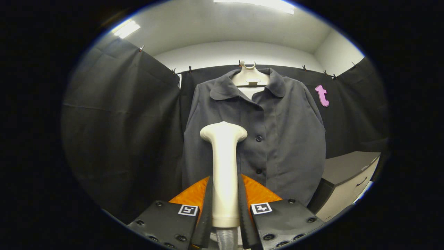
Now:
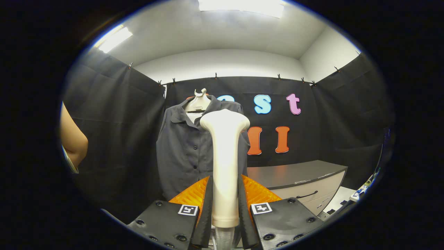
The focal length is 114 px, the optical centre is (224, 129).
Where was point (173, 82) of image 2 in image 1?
[190, 70]
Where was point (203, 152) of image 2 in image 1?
[272, 145]
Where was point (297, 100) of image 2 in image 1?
[325, 91]
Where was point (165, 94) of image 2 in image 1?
[180, 84]
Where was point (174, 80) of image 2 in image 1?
[190, 68]
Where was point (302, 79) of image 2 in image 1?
[324, 72]
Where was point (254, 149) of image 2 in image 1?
hidden
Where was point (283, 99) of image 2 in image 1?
[312, 90]
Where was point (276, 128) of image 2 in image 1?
hidden
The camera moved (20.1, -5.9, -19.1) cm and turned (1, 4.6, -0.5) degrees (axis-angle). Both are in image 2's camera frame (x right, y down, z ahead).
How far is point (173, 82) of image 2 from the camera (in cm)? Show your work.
In image 1: (190, 70)
Lens distortion: too large to triangulate
Estimated depth ≈ 135.9 cm
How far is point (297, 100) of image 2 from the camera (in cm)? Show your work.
In image 1: (325, 91)
Lens distortion: too large to triangulate
Estimated depth ≈ 114.1 cm
